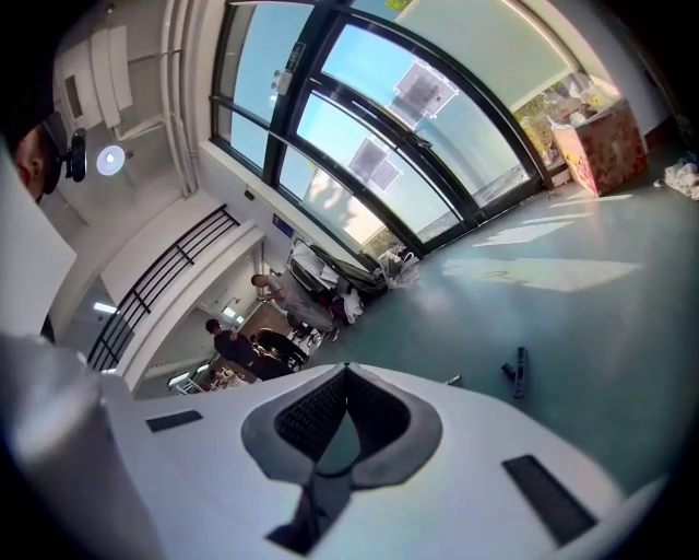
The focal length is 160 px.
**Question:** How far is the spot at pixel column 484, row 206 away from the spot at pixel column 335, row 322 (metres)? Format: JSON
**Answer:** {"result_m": 2.81}

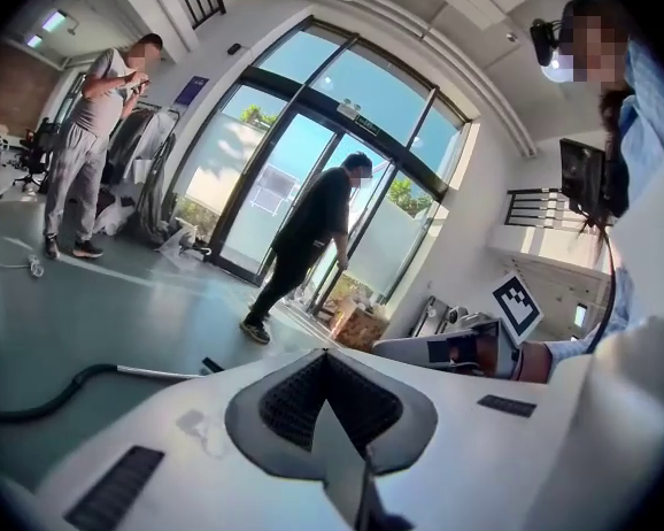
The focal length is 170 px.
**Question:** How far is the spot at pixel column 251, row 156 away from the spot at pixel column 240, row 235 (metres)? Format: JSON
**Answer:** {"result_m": 0.97}

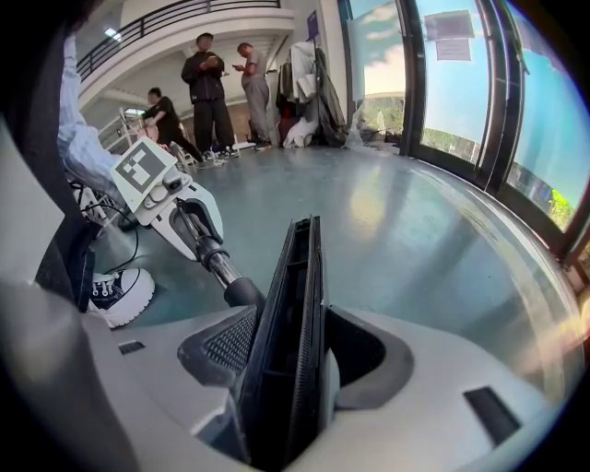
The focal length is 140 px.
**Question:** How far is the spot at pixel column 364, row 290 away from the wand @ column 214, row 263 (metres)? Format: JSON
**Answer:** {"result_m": 0.22}

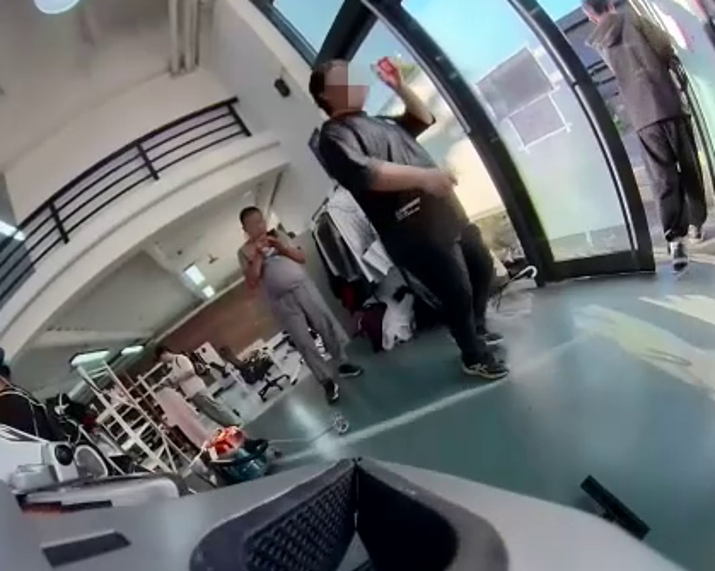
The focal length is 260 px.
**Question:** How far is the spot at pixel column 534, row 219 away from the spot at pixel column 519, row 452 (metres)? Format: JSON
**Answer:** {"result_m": 1.50}

